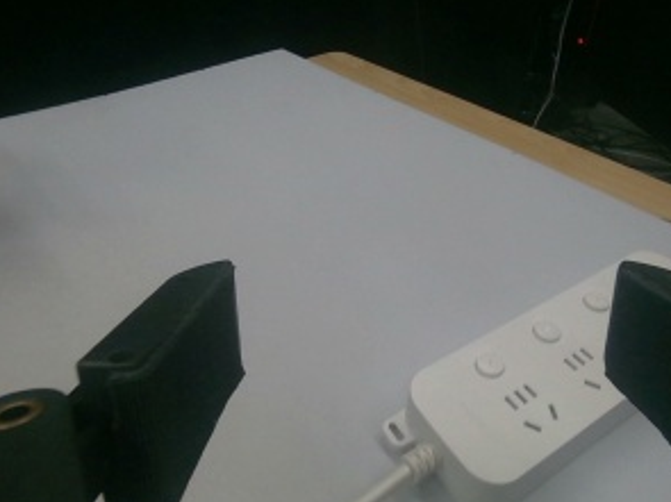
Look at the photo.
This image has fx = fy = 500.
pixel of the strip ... (528, 425)
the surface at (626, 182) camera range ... 45.7 cm
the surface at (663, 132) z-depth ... 160.7 cm
